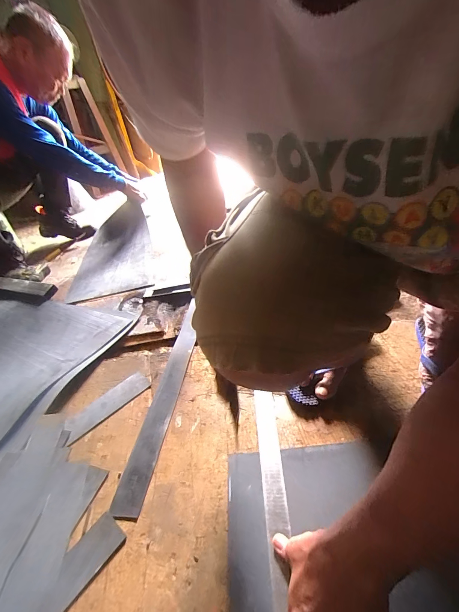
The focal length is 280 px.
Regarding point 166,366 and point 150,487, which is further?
point 166,366

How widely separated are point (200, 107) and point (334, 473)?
482 millimetres

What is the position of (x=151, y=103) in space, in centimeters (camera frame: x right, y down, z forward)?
(-6.5, -17.0, 23.8)

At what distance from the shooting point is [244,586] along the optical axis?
0.335m

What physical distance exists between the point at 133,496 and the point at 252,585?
19.7 centimetres

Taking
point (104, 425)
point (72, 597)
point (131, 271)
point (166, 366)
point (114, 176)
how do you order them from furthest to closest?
point (114, 176)
point (131, 271)
point (166, 366)
point (104, 425)
point (72, 597)

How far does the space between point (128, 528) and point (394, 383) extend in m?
0.505

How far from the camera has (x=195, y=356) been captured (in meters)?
0.645

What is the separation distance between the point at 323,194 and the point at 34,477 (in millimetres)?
581

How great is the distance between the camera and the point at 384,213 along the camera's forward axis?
0.181m

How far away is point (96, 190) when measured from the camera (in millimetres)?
1919

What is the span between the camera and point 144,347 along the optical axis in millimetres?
713

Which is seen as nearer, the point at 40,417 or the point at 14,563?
the point at 14,563

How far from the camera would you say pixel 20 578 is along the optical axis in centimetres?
36.0

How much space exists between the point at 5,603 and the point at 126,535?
0.477ft

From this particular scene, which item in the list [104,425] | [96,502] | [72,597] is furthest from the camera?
[104,425]

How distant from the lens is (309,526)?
1.220 feet

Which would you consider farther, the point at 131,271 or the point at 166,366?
the point at 131,271

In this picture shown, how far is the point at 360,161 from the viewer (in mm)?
168

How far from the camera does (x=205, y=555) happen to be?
36.5 cm

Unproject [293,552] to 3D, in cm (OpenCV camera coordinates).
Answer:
(7.0, 27.0, 31.1)

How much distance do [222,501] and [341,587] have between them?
19.3 cm

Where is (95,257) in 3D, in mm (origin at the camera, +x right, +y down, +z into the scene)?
(-541, -197, 1144)
